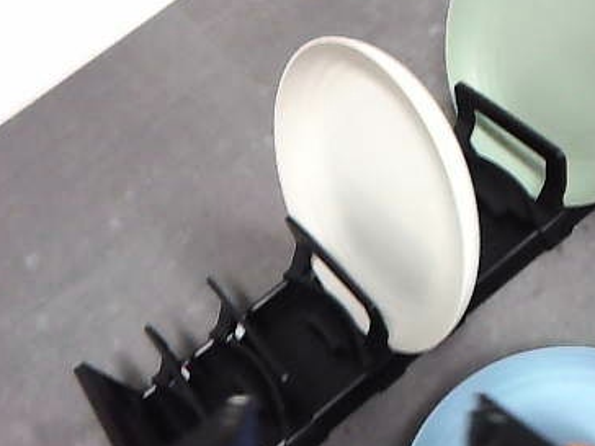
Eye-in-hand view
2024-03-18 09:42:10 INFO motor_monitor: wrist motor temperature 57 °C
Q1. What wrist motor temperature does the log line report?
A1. 57 °C

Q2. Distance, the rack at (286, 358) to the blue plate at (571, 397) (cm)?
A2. About 19.7 cm

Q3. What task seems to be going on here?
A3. Loading plates into a rack

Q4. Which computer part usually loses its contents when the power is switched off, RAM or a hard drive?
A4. RAM

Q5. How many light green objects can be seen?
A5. One

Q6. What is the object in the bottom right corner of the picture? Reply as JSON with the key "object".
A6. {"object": "blue plate"}

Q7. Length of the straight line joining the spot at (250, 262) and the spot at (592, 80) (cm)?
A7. About 29.1 cm

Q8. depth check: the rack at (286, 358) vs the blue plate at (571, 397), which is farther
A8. The rack

